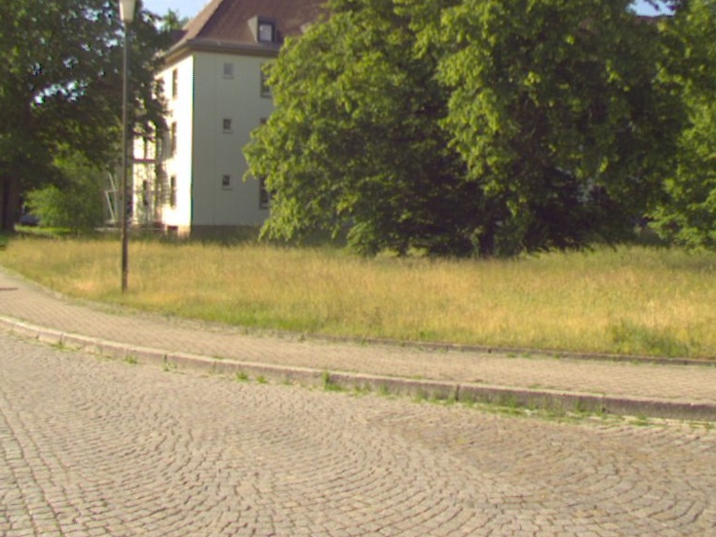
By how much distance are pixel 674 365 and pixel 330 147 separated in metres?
16.2

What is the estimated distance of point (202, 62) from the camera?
6005 centimetres

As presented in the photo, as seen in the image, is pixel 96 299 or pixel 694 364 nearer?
pixel 694 364

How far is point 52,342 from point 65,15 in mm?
40251

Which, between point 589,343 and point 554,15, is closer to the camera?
point 589,343

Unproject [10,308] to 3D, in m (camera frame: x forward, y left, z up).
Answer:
(17.50, 6.21, -0.69)

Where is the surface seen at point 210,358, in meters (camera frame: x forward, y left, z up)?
(11.18, 1.68, -0.98)

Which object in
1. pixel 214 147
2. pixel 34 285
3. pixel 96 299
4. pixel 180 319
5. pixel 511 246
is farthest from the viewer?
pixel 214 147

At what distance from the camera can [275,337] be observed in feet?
40.3

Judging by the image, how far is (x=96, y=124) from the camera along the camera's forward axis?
49791mm

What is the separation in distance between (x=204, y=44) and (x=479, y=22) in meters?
39.8

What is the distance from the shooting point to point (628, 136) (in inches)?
1071

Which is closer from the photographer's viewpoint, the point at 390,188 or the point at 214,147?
the point at 390,188

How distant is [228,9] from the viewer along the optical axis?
213 ft

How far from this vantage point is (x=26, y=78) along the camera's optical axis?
46.9 metres

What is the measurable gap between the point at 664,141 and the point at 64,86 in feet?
112

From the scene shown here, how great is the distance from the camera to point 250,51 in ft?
202

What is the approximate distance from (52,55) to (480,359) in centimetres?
4177

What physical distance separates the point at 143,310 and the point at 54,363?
380 cm

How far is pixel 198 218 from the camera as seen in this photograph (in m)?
60.3

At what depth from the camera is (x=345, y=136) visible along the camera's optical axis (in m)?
27.7

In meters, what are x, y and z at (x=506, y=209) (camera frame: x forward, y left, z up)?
(28.54, -4.36, 1.71)

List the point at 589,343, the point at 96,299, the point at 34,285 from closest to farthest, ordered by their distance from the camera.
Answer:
the point at 589,343 → the point at 96,299 → the point at 34,285
